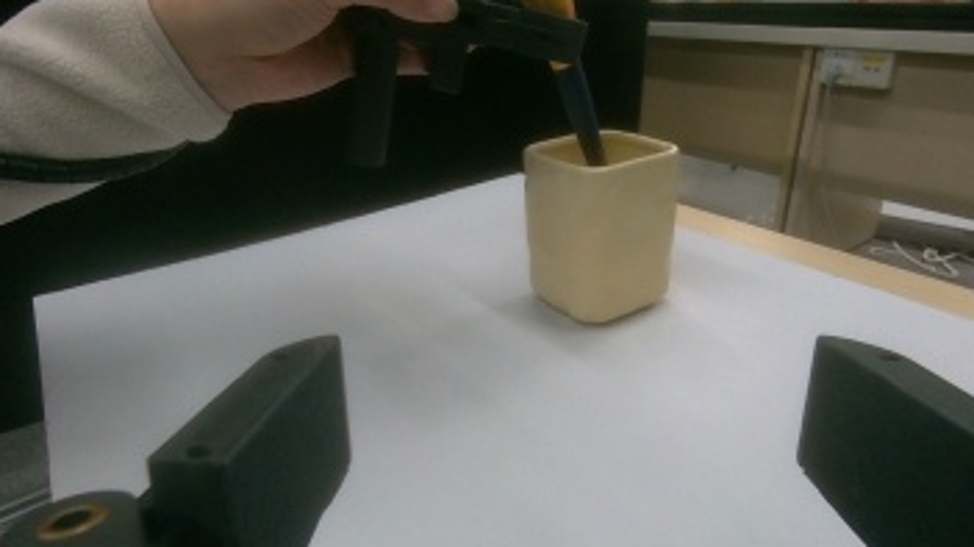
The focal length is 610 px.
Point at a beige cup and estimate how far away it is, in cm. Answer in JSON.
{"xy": [597, 206], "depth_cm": 36.5}
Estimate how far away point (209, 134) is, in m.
0.336
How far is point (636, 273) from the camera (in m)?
0.399
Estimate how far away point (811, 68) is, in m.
1.591
